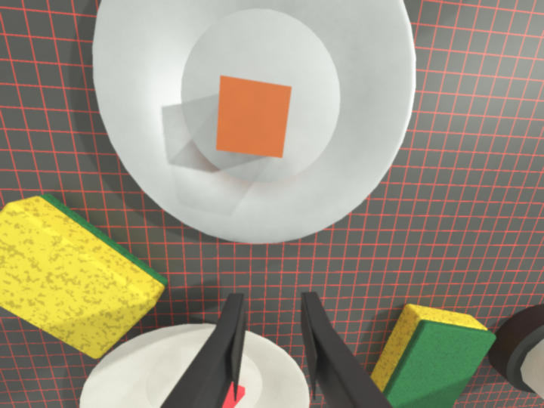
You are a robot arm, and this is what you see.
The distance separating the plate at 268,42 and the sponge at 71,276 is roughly 18 centimeters.
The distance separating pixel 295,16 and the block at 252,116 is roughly 7 centimeters.
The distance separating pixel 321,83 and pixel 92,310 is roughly 21 centimeters.
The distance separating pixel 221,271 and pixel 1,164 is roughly 15 centimeters.
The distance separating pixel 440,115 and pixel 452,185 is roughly 5 centimeters.
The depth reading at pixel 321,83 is 14 centimeters.
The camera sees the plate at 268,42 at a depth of 13 centimeters.
